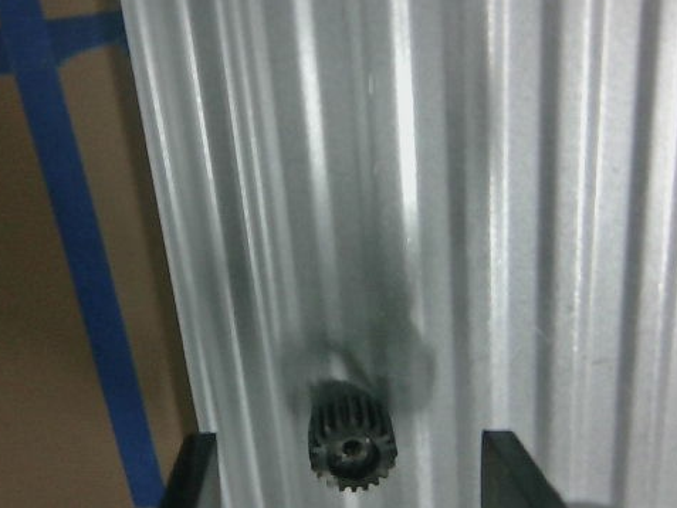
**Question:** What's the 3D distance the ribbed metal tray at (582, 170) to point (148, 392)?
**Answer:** 4.7 in.

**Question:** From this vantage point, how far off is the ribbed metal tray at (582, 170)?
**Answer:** 5.9 in.

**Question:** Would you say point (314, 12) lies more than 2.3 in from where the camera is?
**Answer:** Yep.

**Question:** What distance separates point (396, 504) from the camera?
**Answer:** 7.3 in.

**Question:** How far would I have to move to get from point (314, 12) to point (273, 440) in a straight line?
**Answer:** 4.3 in.

